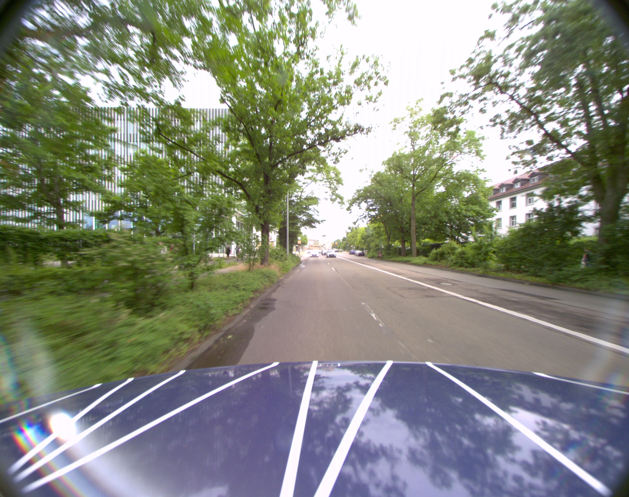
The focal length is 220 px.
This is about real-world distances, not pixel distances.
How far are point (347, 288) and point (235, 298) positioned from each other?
168 inches

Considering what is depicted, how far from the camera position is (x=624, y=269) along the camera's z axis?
8044 millimetres

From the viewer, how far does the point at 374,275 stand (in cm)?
1253

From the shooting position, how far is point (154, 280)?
4.35 metres

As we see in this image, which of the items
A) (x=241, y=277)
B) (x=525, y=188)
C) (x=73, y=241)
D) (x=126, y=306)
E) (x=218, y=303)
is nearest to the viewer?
(x=126, y=306)

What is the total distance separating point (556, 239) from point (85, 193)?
80.7ft

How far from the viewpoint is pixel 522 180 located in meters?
37.8

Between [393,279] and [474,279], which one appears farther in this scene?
[474,279]

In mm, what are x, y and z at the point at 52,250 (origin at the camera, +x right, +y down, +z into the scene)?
(-11285, -40, 9460)

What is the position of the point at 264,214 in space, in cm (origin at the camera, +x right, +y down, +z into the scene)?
(-289, -202, 1235)

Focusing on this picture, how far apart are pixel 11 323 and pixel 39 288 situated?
4.74 meters

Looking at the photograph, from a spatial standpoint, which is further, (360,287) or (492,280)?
(492,280)

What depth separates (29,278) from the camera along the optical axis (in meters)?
5.47

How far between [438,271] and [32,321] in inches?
717

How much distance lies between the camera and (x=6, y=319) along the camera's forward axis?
8.99 ft

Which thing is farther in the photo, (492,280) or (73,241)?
(492,280)

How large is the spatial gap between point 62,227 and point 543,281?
24.1 meters

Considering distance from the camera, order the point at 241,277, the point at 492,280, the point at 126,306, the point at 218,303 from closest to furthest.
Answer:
the point at 126,306 < the point at 218,303 < the point at 241,277 < the point at 492,280

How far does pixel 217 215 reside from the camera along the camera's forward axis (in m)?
6.08

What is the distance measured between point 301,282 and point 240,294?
502cm

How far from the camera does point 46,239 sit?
8.70 m

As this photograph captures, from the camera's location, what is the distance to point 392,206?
27903mm

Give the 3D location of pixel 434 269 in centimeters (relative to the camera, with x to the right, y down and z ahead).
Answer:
(962, 149, 1787)
